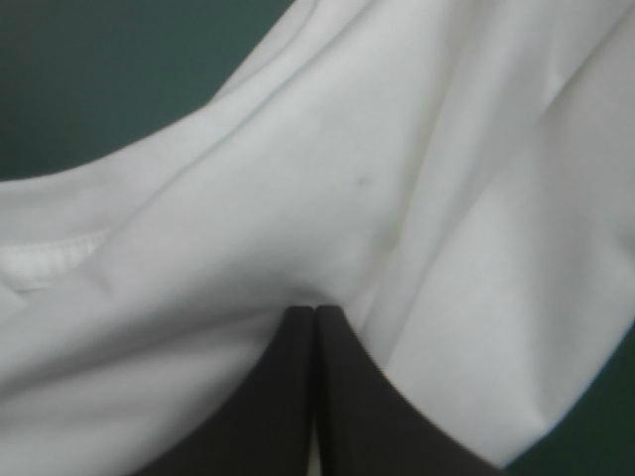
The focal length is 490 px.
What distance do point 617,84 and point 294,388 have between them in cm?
11.4

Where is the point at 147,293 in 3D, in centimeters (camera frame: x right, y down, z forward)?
(-3.6, 1.7, 10.8)

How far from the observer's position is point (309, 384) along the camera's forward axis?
92 millimetres

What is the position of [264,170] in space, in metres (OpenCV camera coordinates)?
(-0.011, -0.010, 0.113)

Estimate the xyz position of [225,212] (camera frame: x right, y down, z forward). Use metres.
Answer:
(-0.020, 0.000, 0.111)

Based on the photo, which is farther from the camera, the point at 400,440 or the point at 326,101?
the point at 326,101

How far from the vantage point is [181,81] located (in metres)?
0.12

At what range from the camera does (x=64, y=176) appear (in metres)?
0.11

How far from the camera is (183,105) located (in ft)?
0.39

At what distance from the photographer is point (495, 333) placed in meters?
0.12

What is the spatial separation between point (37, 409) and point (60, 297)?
0.03 meters

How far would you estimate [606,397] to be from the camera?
139 millimetres

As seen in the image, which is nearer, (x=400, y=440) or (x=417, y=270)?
(x=400, y=440)

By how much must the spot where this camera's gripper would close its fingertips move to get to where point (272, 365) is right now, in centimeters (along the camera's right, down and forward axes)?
(-0.9, -0.4, -3.2)

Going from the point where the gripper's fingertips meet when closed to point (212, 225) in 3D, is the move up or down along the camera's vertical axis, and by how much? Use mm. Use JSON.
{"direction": "up", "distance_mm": 29}

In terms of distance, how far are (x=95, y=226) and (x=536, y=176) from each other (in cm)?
11.0

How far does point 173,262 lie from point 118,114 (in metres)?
0.04

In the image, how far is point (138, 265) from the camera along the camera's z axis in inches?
4.30

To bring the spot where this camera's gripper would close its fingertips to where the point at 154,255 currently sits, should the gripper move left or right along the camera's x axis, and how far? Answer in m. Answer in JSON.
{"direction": "left", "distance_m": 0.037}

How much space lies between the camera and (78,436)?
0.369 feet

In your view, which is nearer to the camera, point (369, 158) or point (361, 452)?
point (361, 452)

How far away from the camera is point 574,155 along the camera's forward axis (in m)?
0.13

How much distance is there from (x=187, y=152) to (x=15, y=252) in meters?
0.04

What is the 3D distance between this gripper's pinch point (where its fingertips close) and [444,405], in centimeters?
3.5

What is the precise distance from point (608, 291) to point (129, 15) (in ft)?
0.44
